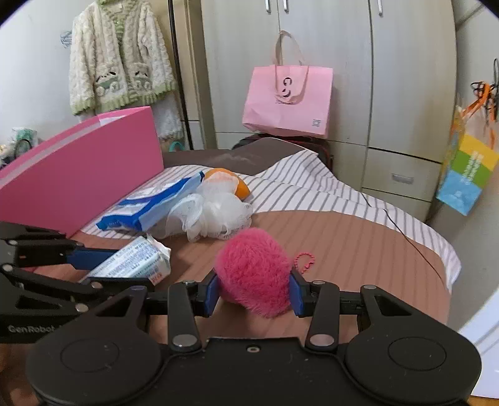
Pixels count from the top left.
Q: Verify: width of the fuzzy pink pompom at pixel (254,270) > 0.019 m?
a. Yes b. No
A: a
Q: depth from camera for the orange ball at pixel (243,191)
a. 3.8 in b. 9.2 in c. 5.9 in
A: b
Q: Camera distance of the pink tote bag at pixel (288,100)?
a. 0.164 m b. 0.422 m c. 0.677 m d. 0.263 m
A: c
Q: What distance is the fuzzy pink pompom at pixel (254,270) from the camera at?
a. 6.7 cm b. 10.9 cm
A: b
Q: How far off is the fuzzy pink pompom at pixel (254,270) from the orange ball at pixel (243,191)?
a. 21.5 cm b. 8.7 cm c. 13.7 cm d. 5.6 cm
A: c
